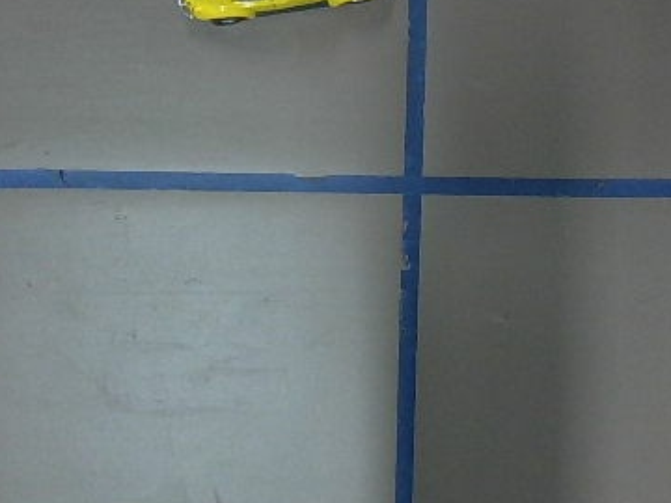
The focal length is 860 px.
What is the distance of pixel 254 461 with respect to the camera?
19.55 inches

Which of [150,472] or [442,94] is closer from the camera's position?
[442,94]

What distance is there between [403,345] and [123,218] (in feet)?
0.557

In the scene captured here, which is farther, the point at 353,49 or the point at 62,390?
the point at 62,390

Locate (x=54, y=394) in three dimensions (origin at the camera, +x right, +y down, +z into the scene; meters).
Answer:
(-0.158, 0.080, 0.493)

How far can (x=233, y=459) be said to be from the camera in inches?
19.56

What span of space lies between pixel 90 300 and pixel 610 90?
0.307m

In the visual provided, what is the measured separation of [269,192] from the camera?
0.474 m

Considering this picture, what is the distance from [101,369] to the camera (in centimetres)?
49.1

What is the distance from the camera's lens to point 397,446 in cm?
49.3

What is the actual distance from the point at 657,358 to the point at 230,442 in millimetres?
245

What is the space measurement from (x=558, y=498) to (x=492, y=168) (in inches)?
7.60

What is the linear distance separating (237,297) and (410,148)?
4.98 inches

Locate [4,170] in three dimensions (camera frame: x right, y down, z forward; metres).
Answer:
(-0.180, -0.044, 0.475)

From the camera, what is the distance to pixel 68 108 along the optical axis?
1.540ft

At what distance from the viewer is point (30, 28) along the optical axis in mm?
463

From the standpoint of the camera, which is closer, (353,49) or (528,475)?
(353,49)

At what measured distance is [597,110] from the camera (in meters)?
0.463

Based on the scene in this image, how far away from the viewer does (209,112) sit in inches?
18.43

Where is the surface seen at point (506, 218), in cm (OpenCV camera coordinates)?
(9.4, -1.8, 47.2)

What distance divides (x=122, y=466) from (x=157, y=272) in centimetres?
11.4
